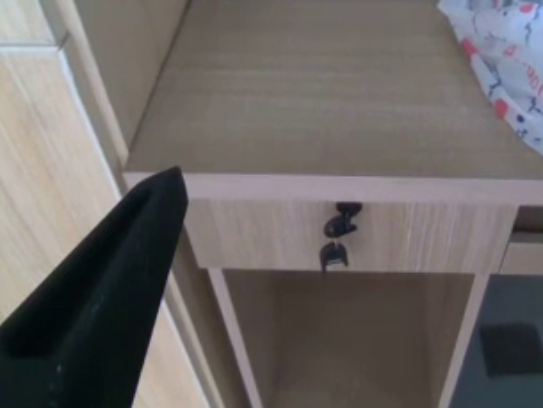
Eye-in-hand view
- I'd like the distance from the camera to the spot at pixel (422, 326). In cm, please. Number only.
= 99.1
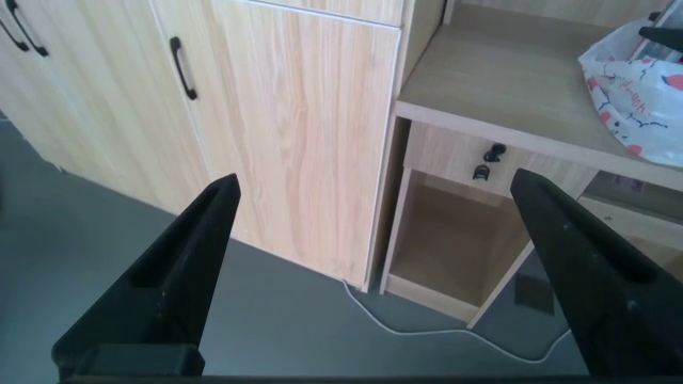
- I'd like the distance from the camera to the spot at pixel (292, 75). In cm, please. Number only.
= 60.9
